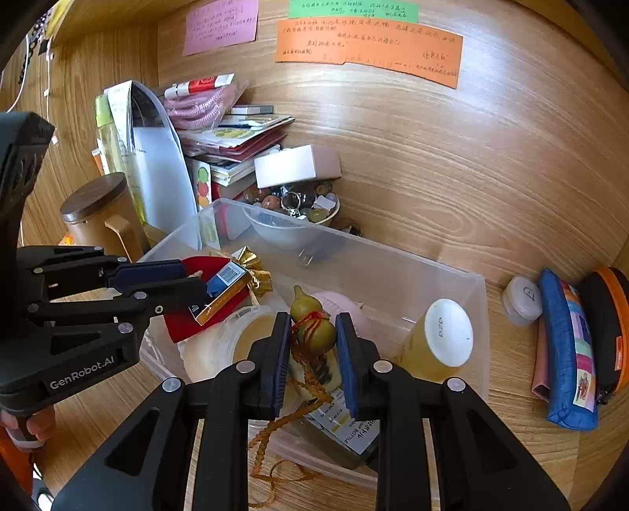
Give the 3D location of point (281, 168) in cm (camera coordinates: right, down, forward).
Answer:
(-2.9, -9.3, 23.2)

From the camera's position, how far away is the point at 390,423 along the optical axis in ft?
0.169

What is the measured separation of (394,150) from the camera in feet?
0.779

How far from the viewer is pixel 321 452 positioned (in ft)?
0.369

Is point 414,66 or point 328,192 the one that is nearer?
point 414,66

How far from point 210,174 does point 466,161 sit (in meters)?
0.272

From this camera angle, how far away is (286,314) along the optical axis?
111mm

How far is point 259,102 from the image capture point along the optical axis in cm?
26.6

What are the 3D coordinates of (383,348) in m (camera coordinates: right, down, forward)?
(0.065, 0.078, 0.200)

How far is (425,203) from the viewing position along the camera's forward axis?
0.839 feet

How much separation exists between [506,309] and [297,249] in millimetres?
267

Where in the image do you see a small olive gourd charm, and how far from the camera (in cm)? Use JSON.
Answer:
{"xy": [315, 326], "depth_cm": 10.9}

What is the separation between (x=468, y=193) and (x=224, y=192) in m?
0.270

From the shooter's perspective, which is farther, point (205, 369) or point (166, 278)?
point (166, 278)

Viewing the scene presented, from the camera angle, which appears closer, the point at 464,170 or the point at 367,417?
the point at 367,417

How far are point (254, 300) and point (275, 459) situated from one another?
11.9 centimetres

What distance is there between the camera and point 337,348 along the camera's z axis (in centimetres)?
10.7

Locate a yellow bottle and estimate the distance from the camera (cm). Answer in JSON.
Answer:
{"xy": [436, 345], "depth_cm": 8.8}

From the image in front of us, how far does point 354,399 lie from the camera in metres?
0.067

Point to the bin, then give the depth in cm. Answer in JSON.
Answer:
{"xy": [393, 271], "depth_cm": 19.4}
